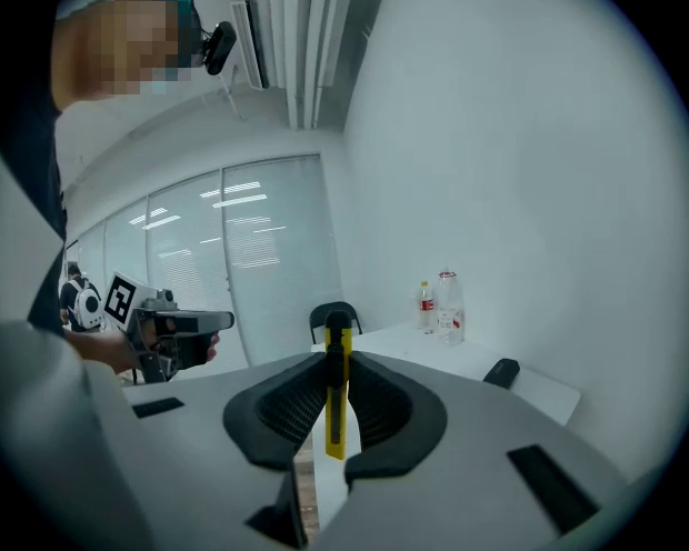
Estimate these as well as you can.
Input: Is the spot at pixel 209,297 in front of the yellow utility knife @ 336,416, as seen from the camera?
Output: No.
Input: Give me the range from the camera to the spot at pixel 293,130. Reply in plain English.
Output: The distance between the camera and the spot at pixel 293,130 comes out to 1.537 meters.
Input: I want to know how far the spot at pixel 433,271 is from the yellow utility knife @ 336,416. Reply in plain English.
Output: The distance from the spot at pixel 433,271 to the yellow utility knife @ 336,416 is 0.742 meters.
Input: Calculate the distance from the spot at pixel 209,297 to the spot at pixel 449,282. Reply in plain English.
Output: The distance separating the spot at pixel 209,297 and the spot at pixel 449,282 is roughly 2.001 meters.
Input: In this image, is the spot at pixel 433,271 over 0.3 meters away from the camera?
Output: Yes.
